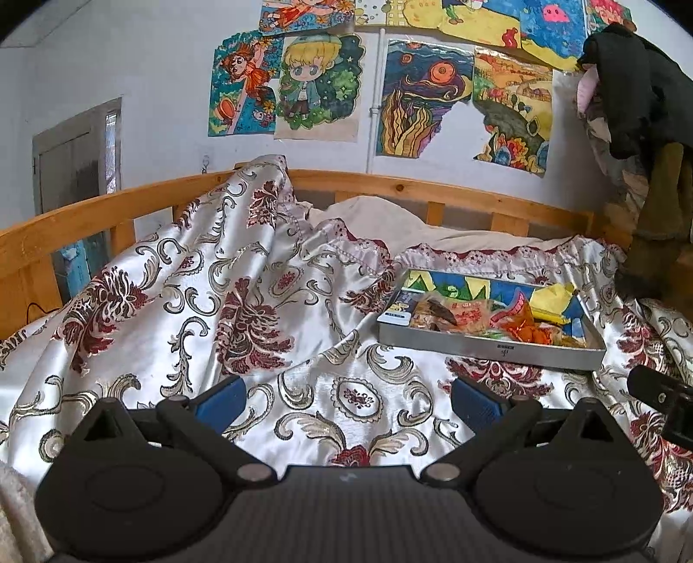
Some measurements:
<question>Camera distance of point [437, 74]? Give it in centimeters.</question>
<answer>About 73.0 cm</answer>
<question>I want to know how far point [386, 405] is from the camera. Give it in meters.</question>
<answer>About 0.345 m</answer>
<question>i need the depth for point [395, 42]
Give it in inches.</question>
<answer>About 27.7 in</answer>
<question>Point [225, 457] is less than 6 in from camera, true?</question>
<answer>Yes</answer>
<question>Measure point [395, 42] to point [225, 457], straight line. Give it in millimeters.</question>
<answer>About 1029 mm</answer>
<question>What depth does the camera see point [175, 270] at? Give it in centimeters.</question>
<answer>About 42.3 cm</answer>
